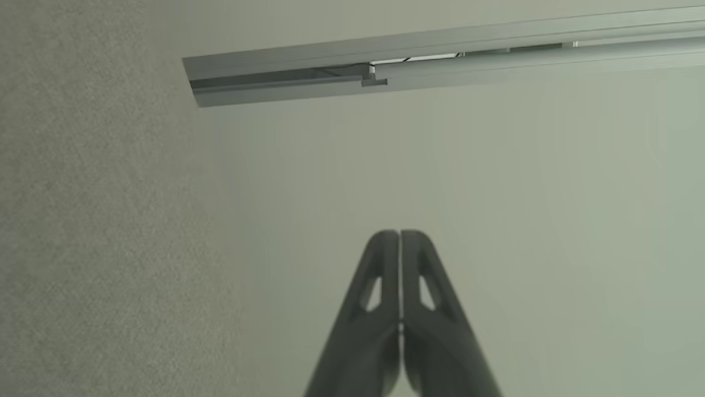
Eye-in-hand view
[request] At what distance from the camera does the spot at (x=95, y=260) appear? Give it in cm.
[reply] Around 22.1 centimeters.
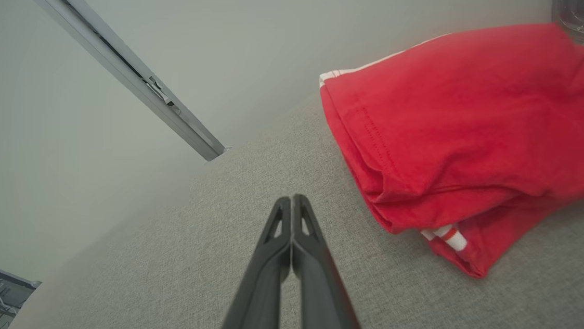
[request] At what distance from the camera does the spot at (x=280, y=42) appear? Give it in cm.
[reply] Around 63.1 centimeters.
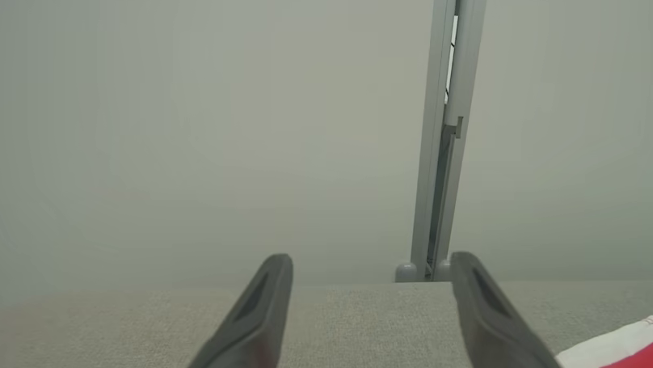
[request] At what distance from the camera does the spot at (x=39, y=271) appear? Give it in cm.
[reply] Around 75.5 centimeters.
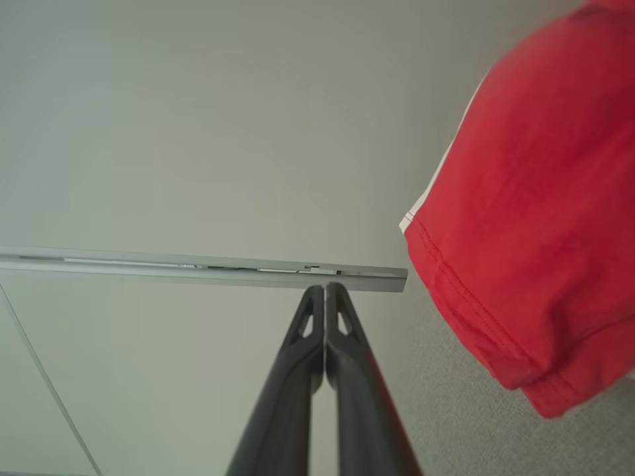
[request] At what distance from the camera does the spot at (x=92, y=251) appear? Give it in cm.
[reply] Around 74.6 centimeters.
